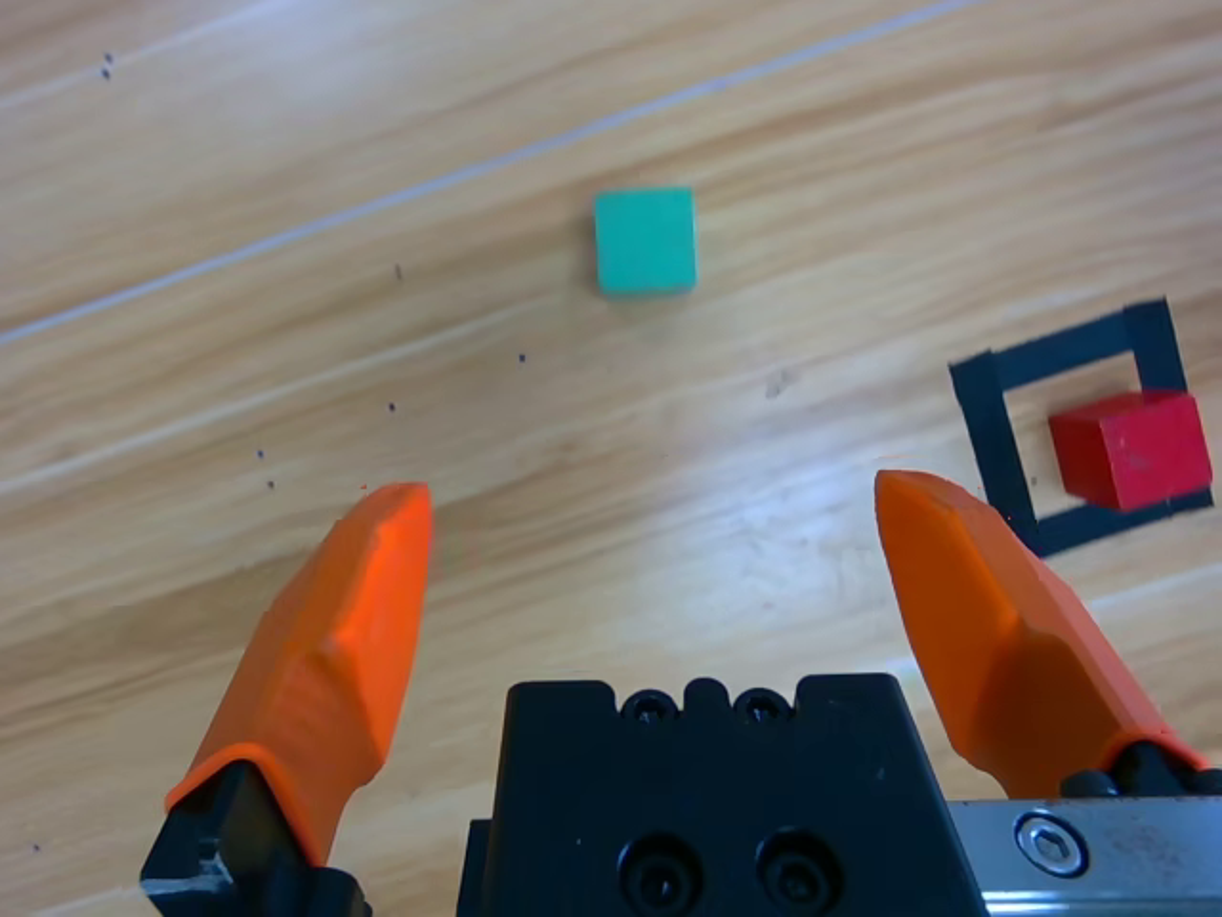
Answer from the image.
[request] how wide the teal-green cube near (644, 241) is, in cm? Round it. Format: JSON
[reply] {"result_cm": 4}
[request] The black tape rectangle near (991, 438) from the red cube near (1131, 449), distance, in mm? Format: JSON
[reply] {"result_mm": 56}
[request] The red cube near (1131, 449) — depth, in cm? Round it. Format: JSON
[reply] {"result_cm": 31}
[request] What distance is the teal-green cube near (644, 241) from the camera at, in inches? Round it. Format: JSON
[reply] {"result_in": 12}
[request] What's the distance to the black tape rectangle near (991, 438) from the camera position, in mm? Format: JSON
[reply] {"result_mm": 351}
